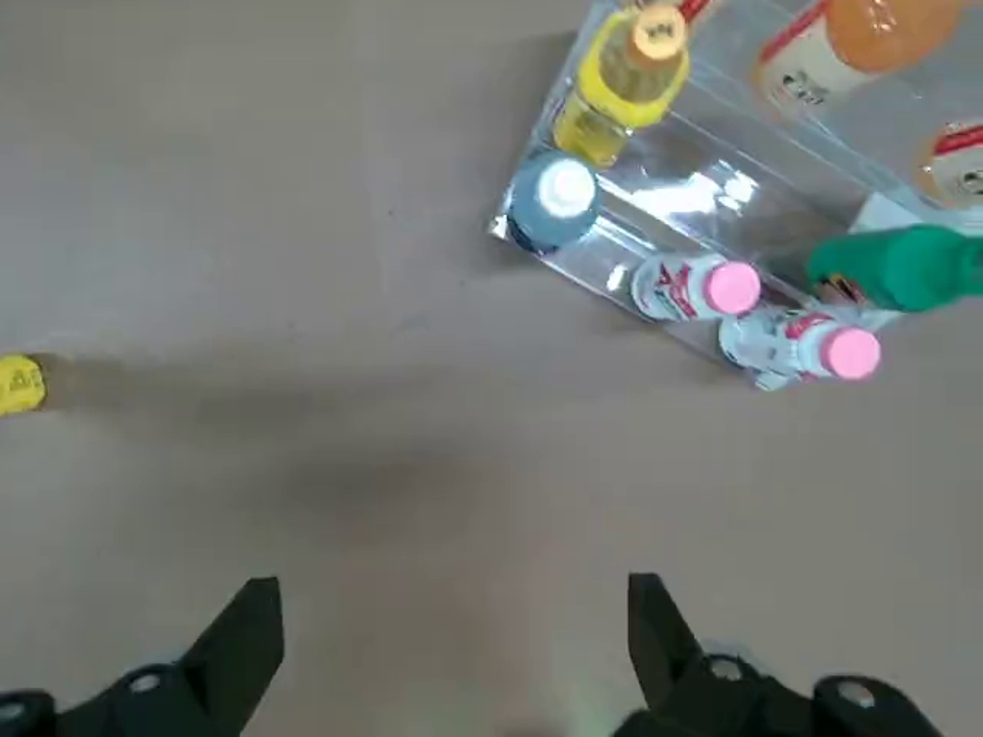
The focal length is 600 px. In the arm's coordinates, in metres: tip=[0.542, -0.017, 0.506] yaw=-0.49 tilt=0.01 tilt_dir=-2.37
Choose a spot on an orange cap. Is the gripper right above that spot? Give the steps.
Orange cap: pixel (656, 39)
Going straight down, the gripper lands at: (489, 362)
Gap right in the image ≈ 0.095 m
Gap up in the image ≈ 0.209 m
Image right, in the arm's axes = (cos(yaw), sin(yaw)) = (cos(-0.49), sin(-0.49)) = (0.882, -0.471)
Image up, in the arm's axes = (-sin(yaw), cos(yaw)) = (0.471, 0.882)
Move = gap right * image right + gap up * image up = 0.095 * (0.882, -0.471) + 0.209 * (0.471, 0.882) = (0.182, 0.140) m
Target = tip + move = (0.542, -0.017) + (0.182, 0.140) = (0.724, 0.123) m
Distance to move = sqrt(0.182^2 + 0.140^2) = 0.230 m
Lined up (within 0.02 m)? 0.230 >= 0.02, so no
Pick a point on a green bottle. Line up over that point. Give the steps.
Green bottle: pixel (919, 267)
Going straight down, the gripper lands at: (489, 362)
Gap right in the image ≈ 0.304 m
Gap up in the image ≈ 0.092 m
Image right, in the arm's axes = (cos(yaw), sin(yaw)) = (cos(-0.49), sin(-0.49)) = (0.882, -0.471)
Image up, in the arm's axes = (-sin(yaw), cos(yaw)) = (0.471, 0.882)
Move = gap right * image right + gap up * image up = 0.304 * (0.882, -0.471) + 0.092 * (0.471, 0.882) = (0.311, -0.062) m
Target = tip + move = (0.542, -0.017) + (0.311, -0.062) = (0.853, -0.079) m
Distance to move = sqrt(0.311^2 + (-0.062)^2) = 0.317 m
Lined up before the move (within 0.02 m)? 0.317 >= 0.02, so no
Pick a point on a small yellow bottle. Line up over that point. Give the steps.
Small yellow bottle: pixel (633, 72)
Going straight down, the gripper lands at: (489, 362)
Gap right in the image ≈ 0.087 m
Gap up in the image ≈ 0.198 m
Image right, in the arm's axes = (cos(yaw), sin(yaw)) = (cos(-0.49), sin(-0.49)) = (0.882, -0.471)
Image up, in the arm's axes = (-sin(yaw), cos(yaw)) = (0.471, 0.882)
Move = gap right * image right + gap up * image up = 0.087 * (0.882, -0.471) + 0.198 * (0.471, 0.882) = (0.170, 0.134) m
Target = tip + move = (0.542, -0.017) + (0.170, 0.134) = (0.712, 0.117) m
Distance to move = sqrt(0.170^2 + 0.134^2) = 0.216 m
Lined up before the move (within 0.02 m)? 0.216 >= 0.02, so no
